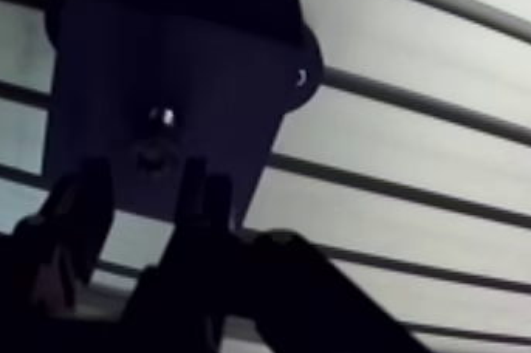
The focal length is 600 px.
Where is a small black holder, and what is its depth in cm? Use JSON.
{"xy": [186, 44], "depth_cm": 17.5}
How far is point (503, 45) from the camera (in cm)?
24.9
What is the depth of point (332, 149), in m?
0.28
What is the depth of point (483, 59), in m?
0.25
